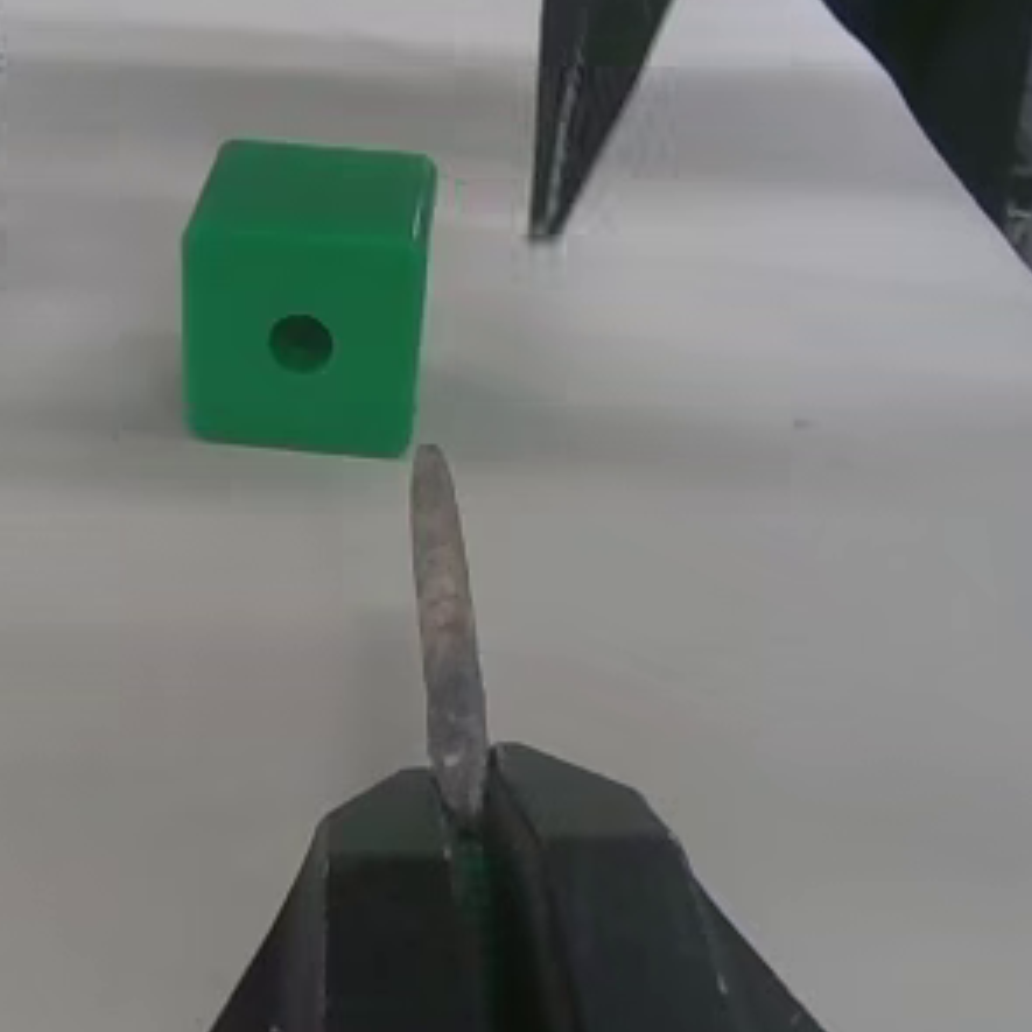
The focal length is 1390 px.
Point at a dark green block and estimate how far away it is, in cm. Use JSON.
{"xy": [309, 295], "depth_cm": 16.0}
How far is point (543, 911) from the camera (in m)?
0.073
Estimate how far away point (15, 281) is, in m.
0.207
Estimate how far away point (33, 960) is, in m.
0.108
